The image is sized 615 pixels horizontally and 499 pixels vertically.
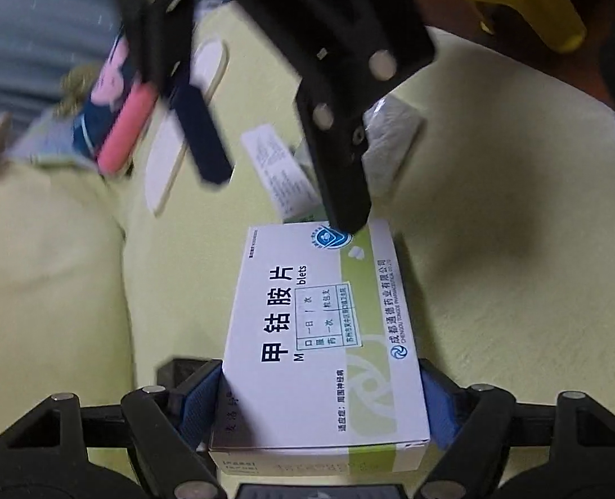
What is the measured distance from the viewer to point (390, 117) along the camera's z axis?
219 mm

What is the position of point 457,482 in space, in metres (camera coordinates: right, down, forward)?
(0.025, 0.039, 0.060)

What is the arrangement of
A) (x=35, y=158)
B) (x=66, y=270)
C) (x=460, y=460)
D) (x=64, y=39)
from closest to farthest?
1. (x=460, y=460)
2. (x=66, y=270)
3. (x=35, y=158)
4. (x=64, y=39)

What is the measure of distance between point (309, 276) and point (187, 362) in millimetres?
216

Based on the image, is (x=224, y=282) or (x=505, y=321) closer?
(x=505, y=321)

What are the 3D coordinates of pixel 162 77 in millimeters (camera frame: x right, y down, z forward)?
(-60, -71, 156)

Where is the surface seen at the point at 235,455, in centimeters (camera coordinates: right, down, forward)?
(-2.2, 6.1, 11.4)

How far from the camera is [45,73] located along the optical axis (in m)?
1.629

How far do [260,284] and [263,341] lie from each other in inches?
1.14

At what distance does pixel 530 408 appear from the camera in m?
0.090

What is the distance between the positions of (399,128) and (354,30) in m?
0.139

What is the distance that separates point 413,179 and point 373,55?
128 millimetres

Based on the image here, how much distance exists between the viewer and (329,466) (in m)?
0.115

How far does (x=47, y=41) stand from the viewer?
5.106ft

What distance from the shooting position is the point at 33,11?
1.442 metres

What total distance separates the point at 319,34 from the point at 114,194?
1.141 metres

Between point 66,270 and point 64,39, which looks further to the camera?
point 64,39

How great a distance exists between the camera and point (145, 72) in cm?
15.6

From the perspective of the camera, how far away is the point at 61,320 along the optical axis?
61.5 cm

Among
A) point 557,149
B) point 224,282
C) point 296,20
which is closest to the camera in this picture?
point 296,20

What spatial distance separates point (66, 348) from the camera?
1.886ft

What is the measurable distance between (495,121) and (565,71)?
21.32 inches

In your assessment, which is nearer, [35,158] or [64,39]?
[35,158]
